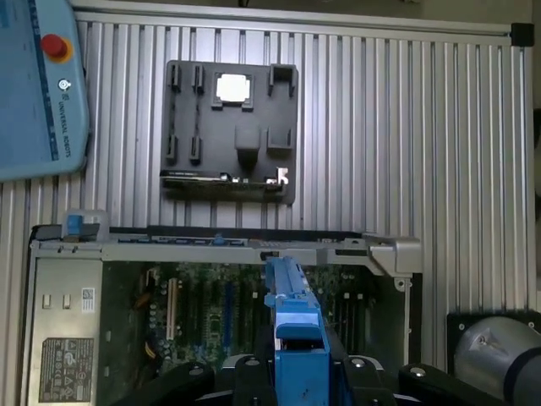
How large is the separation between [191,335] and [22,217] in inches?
12.29

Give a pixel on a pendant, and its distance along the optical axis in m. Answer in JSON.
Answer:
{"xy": [37, 85], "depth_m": 0.473}

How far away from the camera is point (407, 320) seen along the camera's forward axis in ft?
1.186

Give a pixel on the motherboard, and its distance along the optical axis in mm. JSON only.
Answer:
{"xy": [210, 314], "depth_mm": 490}

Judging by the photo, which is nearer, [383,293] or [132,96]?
[383,293]

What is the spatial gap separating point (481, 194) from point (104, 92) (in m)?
0.630

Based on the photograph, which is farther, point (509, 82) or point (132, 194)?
point (509, 82)

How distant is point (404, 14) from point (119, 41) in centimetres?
137.7

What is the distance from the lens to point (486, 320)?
0.527m

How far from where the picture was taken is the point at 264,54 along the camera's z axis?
21.02 inches

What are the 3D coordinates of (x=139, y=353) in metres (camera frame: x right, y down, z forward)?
(-0.181, 0.203, 0.457)

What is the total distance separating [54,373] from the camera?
0.334 meters

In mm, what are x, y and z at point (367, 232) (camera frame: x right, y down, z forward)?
(156, 40, 532)

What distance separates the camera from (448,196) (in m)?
0.544

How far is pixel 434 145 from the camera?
0.547 m

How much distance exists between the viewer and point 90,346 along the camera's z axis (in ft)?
1.110

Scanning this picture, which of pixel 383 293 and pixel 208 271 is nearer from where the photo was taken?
pixel 383 293

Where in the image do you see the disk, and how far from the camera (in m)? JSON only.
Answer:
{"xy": [291, 317], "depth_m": 0.117}

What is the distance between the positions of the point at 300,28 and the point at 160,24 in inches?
8.82

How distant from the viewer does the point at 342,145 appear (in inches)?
21.04
